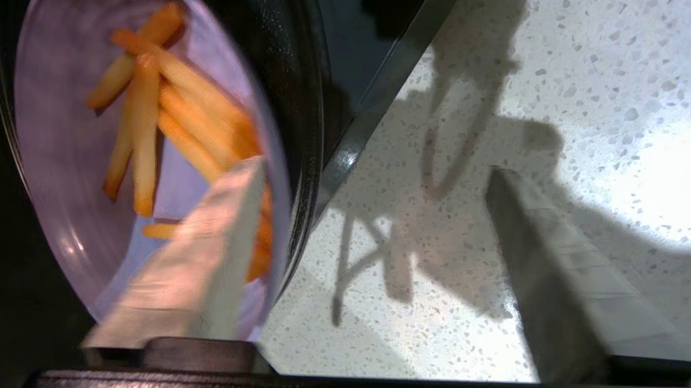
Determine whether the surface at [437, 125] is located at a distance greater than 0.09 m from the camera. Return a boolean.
True
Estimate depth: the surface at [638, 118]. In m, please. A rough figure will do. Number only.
0.14
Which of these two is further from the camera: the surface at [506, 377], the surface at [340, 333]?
surface at [340, 333]
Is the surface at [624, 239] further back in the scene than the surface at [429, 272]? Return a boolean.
False
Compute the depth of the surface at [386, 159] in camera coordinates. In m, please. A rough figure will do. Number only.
0.20
